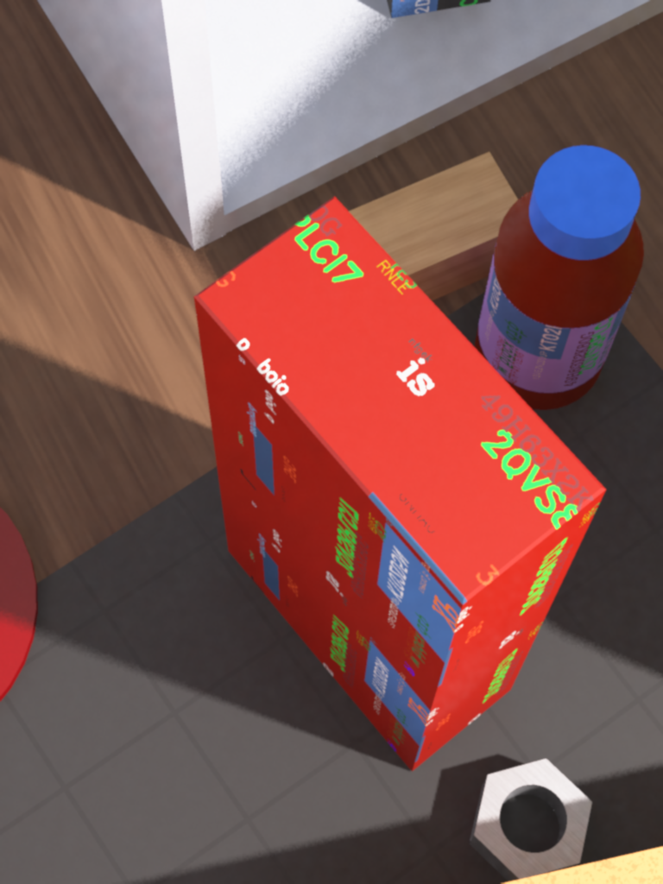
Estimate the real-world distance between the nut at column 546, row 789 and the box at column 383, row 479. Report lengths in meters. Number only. 0.18
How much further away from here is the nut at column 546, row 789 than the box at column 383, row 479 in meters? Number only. 0.15
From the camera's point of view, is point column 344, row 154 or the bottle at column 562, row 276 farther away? point column 344, row 154
